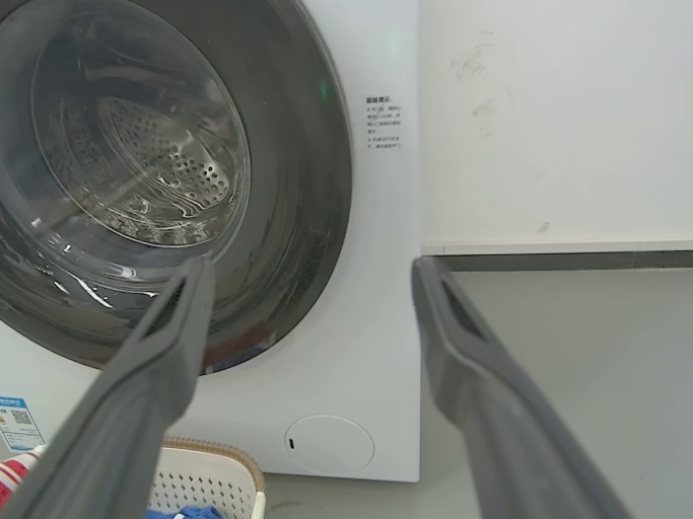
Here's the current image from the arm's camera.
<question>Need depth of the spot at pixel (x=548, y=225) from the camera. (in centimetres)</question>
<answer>About 110.1 centimetres.</answer>
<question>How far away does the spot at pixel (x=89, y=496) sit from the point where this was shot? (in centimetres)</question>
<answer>About 6.2 centimetres.</answer>
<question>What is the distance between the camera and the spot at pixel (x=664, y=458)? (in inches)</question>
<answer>About 27.8 inches.</answer>
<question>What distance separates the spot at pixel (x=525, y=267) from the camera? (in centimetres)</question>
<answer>About 115.1 centimetres.</answer>
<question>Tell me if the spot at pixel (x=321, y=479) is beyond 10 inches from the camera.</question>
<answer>Yes.</answer>
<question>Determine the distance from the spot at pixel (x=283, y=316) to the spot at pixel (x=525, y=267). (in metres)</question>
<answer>About 0.804 metres.</answer>
